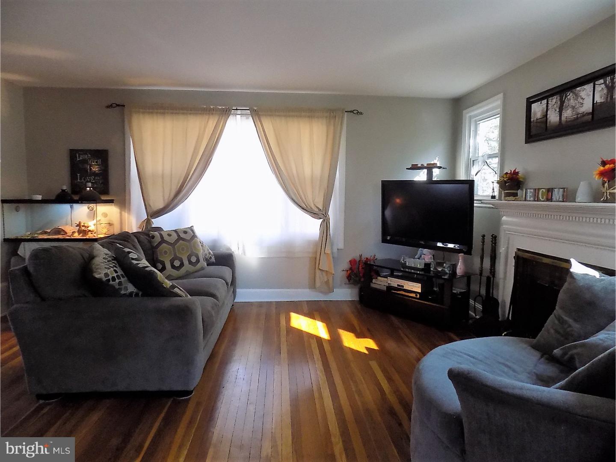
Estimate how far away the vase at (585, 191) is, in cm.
264.1
